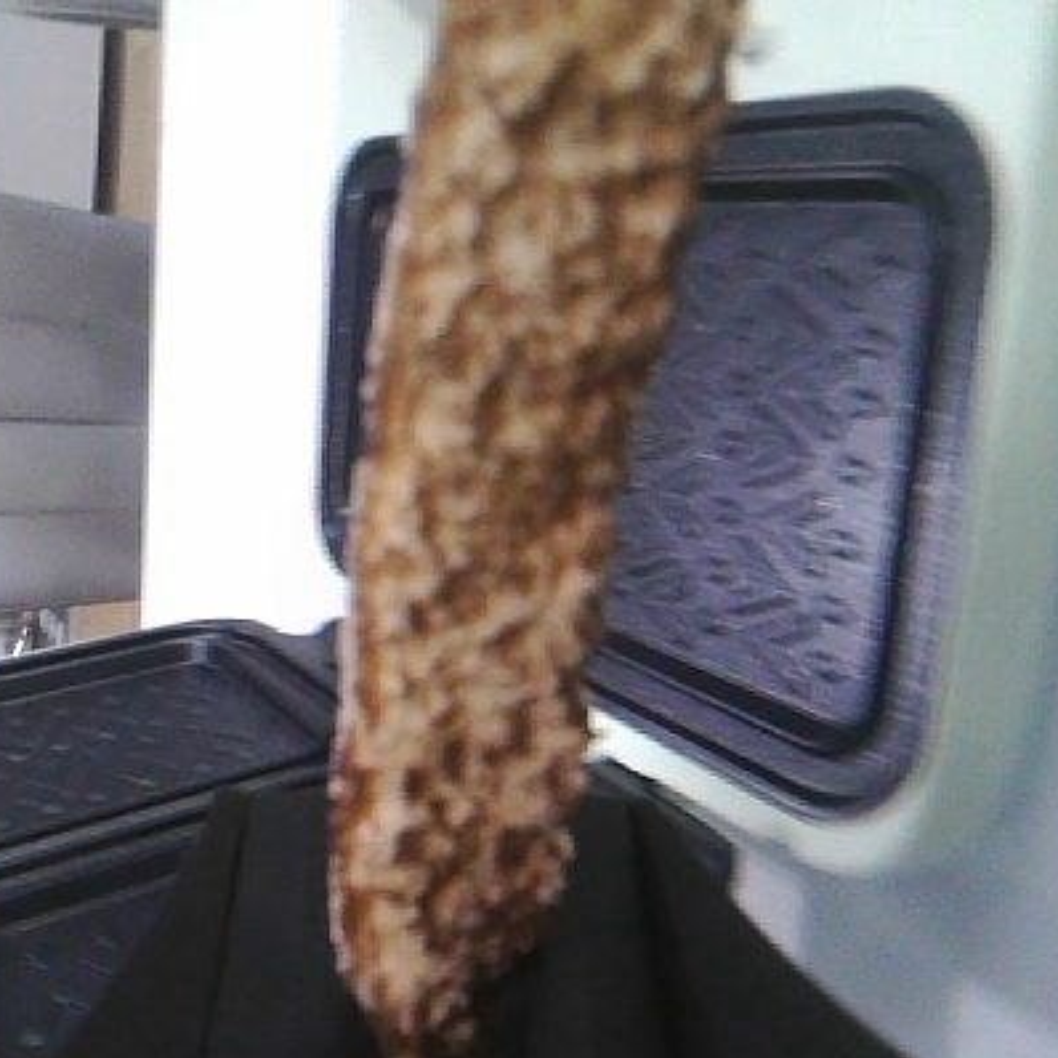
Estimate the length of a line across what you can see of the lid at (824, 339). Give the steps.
Real span ~ 13.6 cm
Edge pixels: (742, 780), (870, 93)
Span in the image = sqrt((870 - 742)**2 + (780 - 93)**2) = 699 px
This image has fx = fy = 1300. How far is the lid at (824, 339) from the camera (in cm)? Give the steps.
Depth = focal length * real span / span in the image = 1300 * 13.6 / 699 = 25.3 cm
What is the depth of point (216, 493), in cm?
67.1
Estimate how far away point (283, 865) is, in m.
0.100
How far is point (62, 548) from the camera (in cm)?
151.4
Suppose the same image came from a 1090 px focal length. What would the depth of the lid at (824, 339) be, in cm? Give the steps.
Depth = focal length * real span / span in the image = 1090 * 13.6 / 699 = 21.2 cm
